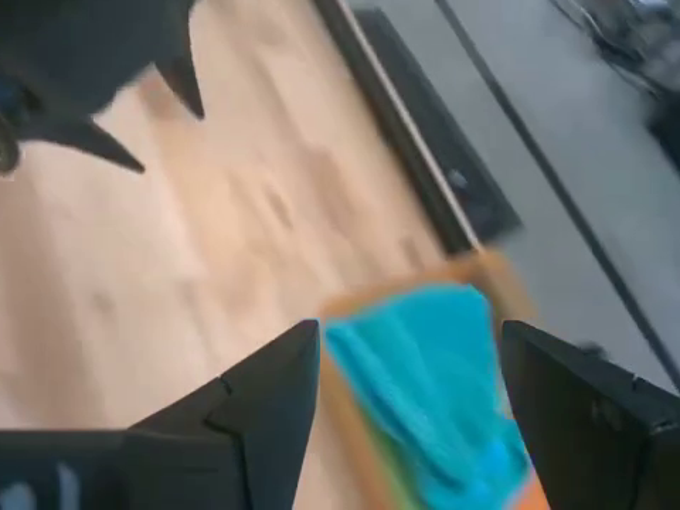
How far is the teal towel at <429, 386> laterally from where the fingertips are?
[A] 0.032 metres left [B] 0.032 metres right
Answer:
B
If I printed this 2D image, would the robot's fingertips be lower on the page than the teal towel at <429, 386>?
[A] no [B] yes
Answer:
A
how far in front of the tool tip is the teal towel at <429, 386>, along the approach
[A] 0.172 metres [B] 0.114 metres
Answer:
A
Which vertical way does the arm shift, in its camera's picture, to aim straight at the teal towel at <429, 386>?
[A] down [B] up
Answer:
A
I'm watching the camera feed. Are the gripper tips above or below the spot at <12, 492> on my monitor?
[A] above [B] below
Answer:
A
